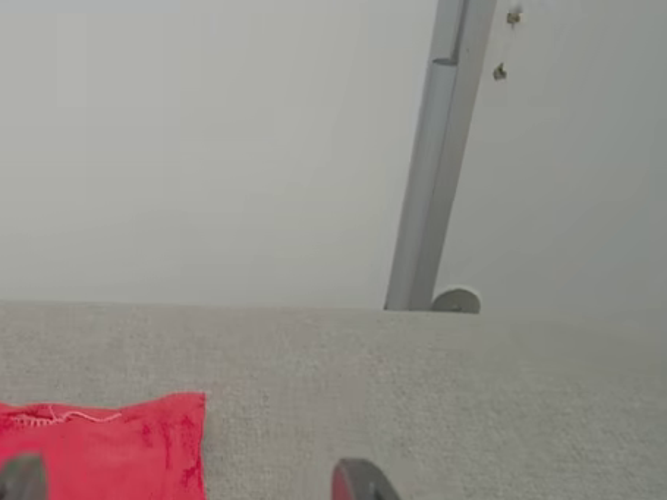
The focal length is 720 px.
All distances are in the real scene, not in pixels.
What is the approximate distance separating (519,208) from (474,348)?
27.1 cm

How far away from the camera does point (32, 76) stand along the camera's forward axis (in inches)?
19.48

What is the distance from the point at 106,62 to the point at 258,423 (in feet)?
1.011

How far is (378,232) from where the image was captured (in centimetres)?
59.7

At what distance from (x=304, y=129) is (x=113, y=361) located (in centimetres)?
26.8

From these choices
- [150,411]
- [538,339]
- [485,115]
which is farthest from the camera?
[485,115]

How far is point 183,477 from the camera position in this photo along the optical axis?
260 mm

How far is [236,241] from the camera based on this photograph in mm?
579

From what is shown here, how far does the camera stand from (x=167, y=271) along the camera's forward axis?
58.1 cm

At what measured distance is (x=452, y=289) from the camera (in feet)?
2.174

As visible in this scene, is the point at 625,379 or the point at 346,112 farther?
the point at 346,112

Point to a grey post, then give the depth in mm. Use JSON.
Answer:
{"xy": [450, 75], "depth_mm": 559}

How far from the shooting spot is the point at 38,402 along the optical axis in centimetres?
29.3

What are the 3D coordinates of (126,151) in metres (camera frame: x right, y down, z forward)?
(-0.152, -0.074, 0.531)

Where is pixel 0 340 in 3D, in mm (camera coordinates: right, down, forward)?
(-163, 43, 334)

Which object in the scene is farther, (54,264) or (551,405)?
(54,264)

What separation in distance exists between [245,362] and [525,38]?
0.348 metres

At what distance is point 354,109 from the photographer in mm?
547
